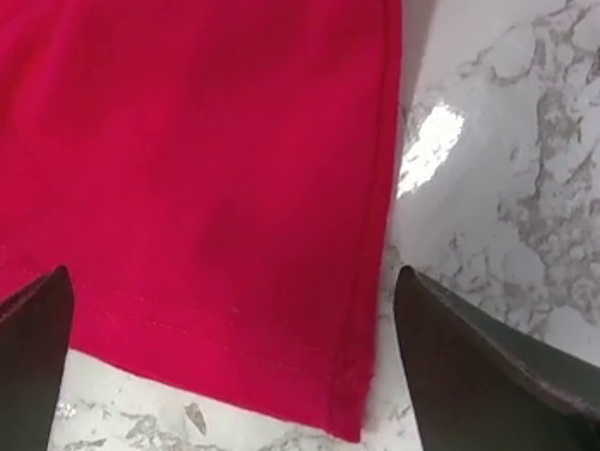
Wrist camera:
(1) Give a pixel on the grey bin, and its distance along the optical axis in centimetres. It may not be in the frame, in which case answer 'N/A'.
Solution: N/A
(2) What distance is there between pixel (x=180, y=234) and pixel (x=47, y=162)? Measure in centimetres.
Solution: 4.4
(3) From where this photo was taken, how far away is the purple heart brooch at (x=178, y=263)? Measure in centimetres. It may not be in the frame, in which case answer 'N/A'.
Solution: N/A
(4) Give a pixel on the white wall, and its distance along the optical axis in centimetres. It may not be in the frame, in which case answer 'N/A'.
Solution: N/A
